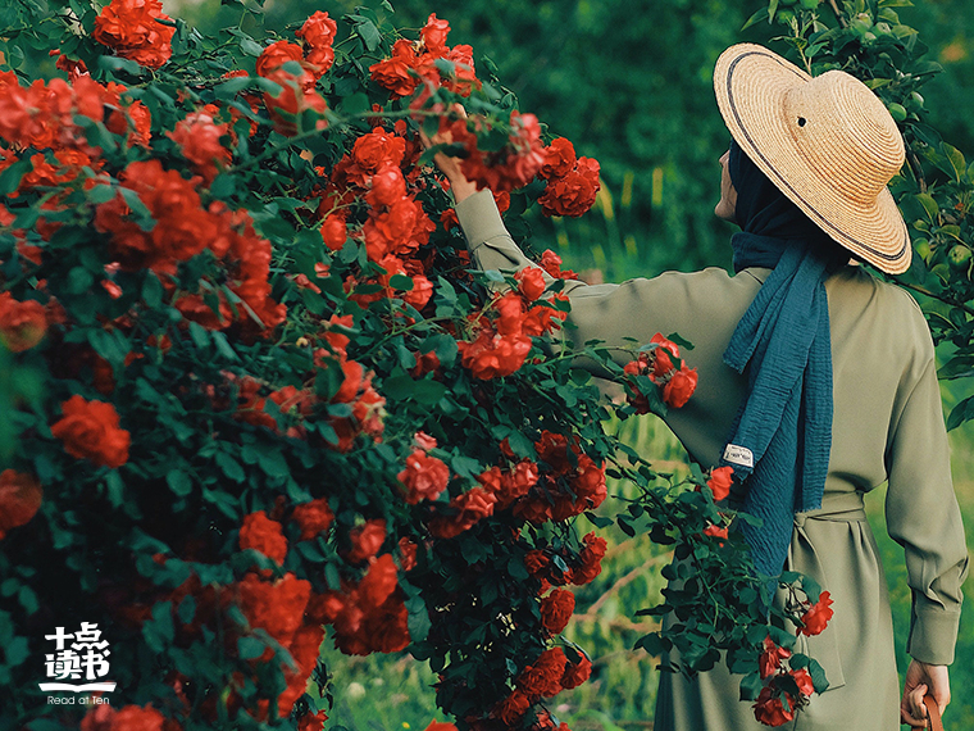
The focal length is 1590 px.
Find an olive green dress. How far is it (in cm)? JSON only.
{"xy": [858, 466], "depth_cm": 252.9}
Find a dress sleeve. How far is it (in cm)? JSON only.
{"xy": [927, 517], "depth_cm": 253.9}
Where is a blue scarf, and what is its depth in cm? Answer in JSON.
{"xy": [781, 363], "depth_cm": 239.3}
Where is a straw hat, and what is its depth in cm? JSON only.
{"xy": [820, 149], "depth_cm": 247.3}
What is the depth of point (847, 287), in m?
2.549
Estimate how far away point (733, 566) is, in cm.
224.6
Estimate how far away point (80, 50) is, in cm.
223.3
